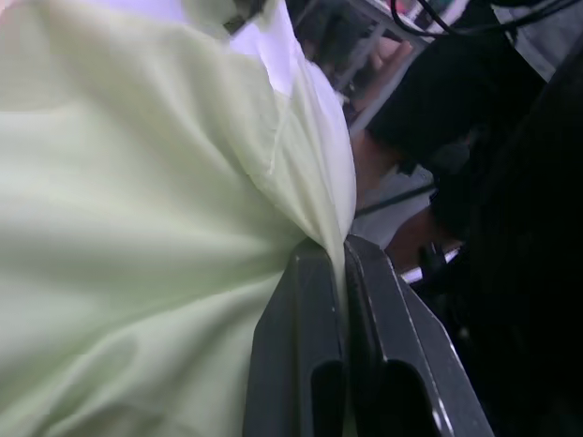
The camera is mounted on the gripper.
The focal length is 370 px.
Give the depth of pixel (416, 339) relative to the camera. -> Around 6.3 cm.
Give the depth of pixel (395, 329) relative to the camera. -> Around 6.4 cm.
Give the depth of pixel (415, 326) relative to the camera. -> Around 6.5 cm.
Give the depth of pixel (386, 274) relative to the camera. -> Around 7.5 cm.
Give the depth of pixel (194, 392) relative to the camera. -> Around 7.0 cm.
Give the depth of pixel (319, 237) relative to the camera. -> Around 8.5 cm.
